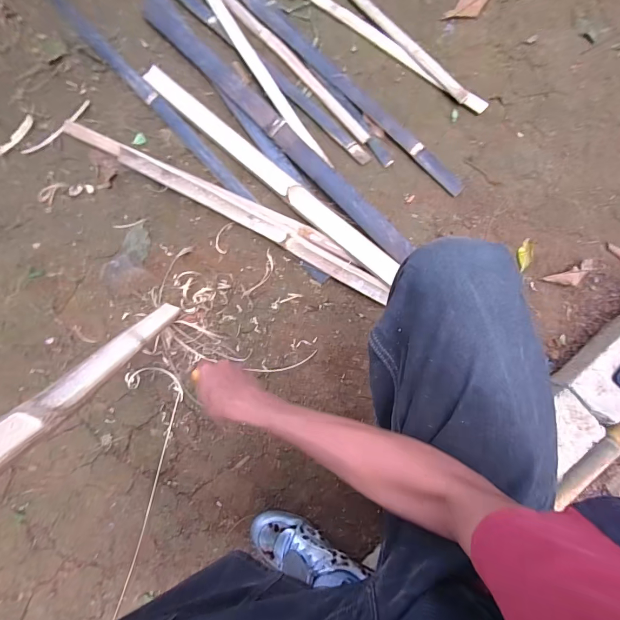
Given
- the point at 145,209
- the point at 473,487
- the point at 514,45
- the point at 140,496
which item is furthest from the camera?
the point at 514,45

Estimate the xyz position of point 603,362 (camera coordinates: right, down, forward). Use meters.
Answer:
(0.521, 0.096, 0.636)

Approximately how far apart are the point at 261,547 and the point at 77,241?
2.290 feet

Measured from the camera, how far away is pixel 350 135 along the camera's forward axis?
780 mm

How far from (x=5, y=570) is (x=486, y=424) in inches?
34.75

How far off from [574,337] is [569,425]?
0.643 feet

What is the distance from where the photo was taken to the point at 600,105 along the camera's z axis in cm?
80.1

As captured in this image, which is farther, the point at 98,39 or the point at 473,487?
the point at 98,39

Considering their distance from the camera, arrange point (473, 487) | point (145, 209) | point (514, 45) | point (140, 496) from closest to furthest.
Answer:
1. point (473, 487)
2. point (140, 496)
3. point (145, 209)
4. point (514, 45)

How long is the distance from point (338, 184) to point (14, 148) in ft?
2.24

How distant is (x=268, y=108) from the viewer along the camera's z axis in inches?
29.99

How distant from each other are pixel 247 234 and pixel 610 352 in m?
0.71

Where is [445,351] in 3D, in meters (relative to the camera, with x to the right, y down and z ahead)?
(0.122, 0.039, 0.322)

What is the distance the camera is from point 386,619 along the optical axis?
331mm

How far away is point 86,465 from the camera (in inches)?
25.68

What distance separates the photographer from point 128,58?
2.636 feet

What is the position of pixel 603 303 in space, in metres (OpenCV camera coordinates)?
(0.593, -0.010, 0.732)

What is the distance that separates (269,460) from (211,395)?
29.0 cm

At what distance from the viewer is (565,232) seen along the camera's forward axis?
762 mm

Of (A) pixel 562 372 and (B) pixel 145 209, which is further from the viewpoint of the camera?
(B) pixel 145 209

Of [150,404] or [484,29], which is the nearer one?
[150,404]

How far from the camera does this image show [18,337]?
707 mm

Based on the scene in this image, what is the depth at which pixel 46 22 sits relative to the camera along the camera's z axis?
82.9cm
